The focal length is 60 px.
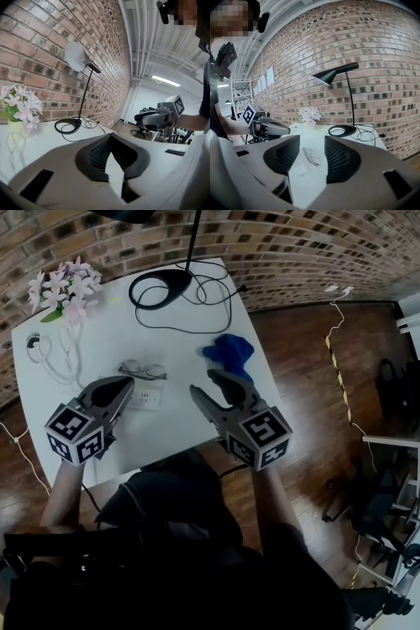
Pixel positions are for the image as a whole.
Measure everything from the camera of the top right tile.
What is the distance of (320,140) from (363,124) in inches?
15.43

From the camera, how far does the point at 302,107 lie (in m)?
0.66

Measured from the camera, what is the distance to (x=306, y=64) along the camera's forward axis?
53.7 centimetres

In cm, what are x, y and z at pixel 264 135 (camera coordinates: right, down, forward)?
(-19.1, 11.8, 17.8)

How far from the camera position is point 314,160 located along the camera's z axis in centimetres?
24.1

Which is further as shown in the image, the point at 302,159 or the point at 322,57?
the point at 322,57

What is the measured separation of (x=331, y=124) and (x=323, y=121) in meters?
0.07

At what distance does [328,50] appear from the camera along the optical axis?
0.42 m

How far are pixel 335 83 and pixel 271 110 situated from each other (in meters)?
1.09

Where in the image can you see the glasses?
(312, 156)

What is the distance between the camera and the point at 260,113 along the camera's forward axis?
179 millimetres

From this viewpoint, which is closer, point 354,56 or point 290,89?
point 354,56

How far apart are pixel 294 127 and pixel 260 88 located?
1138 millimetres

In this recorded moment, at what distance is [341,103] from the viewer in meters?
0.49

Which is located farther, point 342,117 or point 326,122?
point 326,122

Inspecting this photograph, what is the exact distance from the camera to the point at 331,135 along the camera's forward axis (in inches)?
16.13

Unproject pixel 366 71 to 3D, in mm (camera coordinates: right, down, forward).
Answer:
(391, -248, 354)

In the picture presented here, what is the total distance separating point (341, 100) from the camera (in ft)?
1.59
